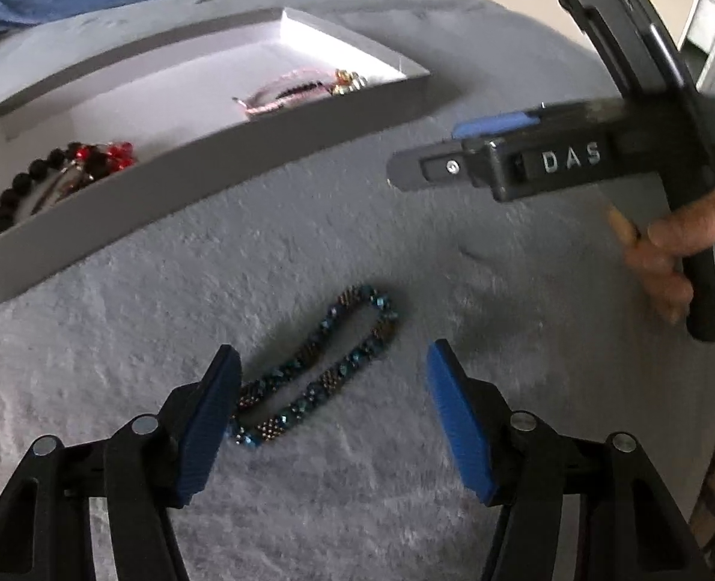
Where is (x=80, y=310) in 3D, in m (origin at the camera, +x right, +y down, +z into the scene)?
(-0.117, 0.011, 0.125)

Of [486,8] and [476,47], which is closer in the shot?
[476,47]

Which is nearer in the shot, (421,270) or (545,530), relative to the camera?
(545,530)

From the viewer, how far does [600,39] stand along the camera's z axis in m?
0.096

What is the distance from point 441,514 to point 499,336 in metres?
0.075

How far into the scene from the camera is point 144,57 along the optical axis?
8.91 inches

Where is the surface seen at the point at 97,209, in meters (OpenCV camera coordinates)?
(-0.111, -0.033, 0.127)

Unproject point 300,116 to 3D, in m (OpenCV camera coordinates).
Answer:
(-0.028, -0.087, 0.169)

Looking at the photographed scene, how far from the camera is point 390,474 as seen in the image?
0.110 metres

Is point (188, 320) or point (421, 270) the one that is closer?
point (188, 320)

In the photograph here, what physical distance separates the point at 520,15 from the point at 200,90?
0.734 metres

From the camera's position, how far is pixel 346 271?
0.156m

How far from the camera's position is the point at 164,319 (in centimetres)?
13.1

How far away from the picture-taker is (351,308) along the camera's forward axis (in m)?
0.144

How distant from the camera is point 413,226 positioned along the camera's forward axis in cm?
17.6

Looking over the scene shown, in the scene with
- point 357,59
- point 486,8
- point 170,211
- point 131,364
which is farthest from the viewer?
point 486,8

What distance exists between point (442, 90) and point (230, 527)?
1.069ft

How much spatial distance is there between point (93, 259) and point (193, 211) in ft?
0.181

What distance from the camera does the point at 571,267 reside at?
174 millimetres

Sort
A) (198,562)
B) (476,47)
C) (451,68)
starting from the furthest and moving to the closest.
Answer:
1. (476,47)
2. (451,68)
3. (198,562)

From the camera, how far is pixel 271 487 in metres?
0.104

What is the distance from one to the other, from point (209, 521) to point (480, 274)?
0.483 ft

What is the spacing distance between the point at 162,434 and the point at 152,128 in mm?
211
